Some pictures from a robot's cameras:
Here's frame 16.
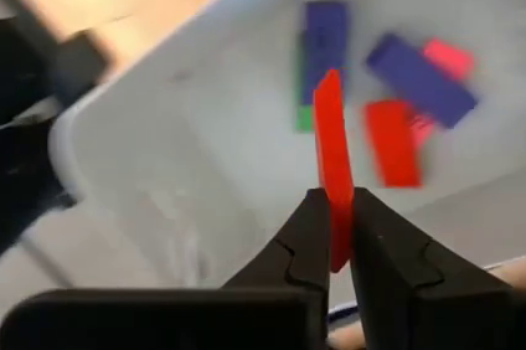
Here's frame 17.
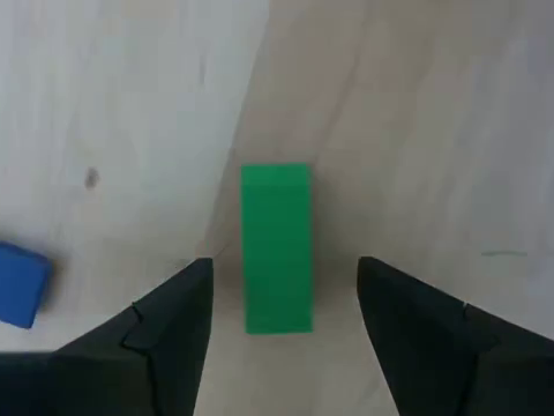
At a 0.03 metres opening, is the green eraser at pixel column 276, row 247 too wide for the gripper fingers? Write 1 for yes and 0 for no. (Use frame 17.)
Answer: 0
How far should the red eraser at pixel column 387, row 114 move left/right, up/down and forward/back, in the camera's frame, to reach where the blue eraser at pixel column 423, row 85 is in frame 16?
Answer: right: 0.014 metres, up: 0.013 metres and back: 0.011 metres
